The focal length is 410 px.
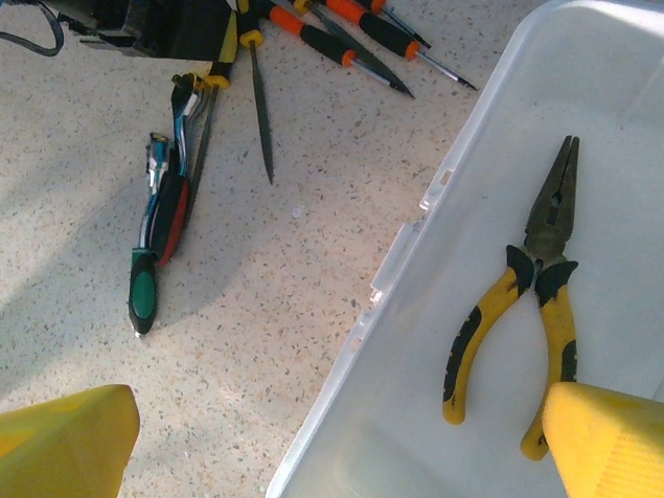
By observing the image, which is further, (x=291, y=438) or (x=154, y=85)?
(x=154, y=85)

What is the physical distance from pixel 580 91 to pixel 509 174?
0.053 m

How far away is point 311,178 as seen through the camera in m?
0.276

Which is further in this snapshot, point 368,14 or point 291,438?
point 368,14

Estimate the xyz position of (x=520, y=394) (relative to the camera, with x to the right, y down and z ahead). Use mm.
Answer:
(96, 75, 207)

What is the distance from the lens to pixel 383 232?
0.251 metres

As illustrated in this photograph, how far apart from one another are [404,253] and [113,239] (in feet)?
0.848

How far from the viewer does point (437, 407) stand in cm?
21.9

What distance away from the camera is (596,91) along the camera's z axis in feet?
0.675

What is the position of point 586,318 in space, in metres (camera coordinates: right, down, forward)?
(0.128, 0.035, 0.203)

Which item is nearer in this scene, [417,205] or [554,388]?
[554,388]

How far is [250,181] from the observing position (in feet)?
0.959

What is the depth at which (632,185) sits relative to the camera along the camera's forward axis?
0.679 feet

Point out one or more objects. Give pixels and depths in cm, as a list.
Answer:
- case (624, 155): 21.0 cm

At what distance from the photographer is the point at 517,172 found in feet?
0.746

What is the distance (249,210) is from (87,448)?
221 mm

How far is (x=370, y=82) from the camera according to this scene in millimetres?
273

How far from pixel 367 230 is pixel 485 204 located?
0.231 ft
